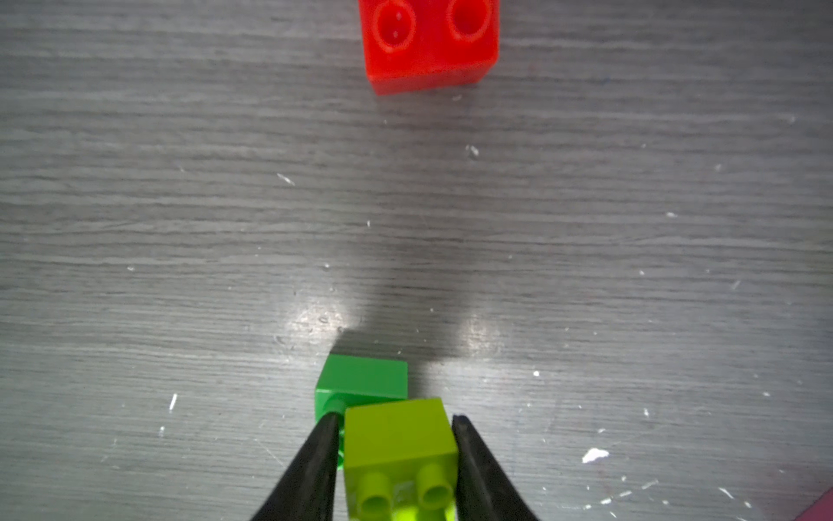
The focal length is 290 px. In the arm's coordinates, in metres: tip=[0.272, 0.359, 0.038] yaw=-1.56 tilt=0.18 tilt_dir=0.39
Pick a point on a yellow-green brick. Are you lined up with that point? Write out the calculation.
Yellow-green brick: pixel (400, 437)
Where the gripper would land: (404, 429)
Error right in the image ~ 0.000 m
Error up in the image ~ 0.009 m, ignoring height (the point only appears below the landing spot because of the viewpoint)
Image right, in the arm's axes = (cos(yaw), sin(yaw)) = (cos(-1.56), sin(-1.56)) = (0.011, -1.000)
Image up, in the arm's axes = (-sin(yaw), cos(yaw)) = (1.000, 0.011)
Move = error right * image right + error up * image up = 0.000 * (0.011, -1.000) + 0.009 * (1.000, 0.011) = (0.009, 0.000) m
Target = tip + move = (0.272, 0.359) + (0.009, 0.000) = (0.281, 0.359) m
Length of the move = sqrt(0.009**2 + 0.000**2) = 0.009 m
Lined up (within 0.02 m)? 0.009 < 0.02, so yes
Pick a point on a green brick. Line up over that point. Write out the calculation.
Green brick: pixel (363, 376)
Where the gripper would land: (404, 429)
Error right in the image ~ -0.015 m
Error up in the image ~ 0.009 m
Image right, in the arm's axes = (cos(yaw), sin(yaw)) = (cos(-1.56), sin(-1.56)) = (0.011, -1.000)
Image up, in the arm's axes = (-sin(yaw), cos(yaw)) = (1.000, 0.011)
Move = error right * image right + error up * image up = -0.015 * (0.011, -1.000) + 0.009 * (1.000, 0.011) = (0.009, 0.015) m
Target = tip + move = (0.272, 0.359) + (0.009, 0.015) = (0.281, 0.374) m
Length of the move = sqrt(0.009**2 + 0.015**2) = 0.017 m
Lined up before the move (within 0.02 m)? 0.017 < 0.02, so yes
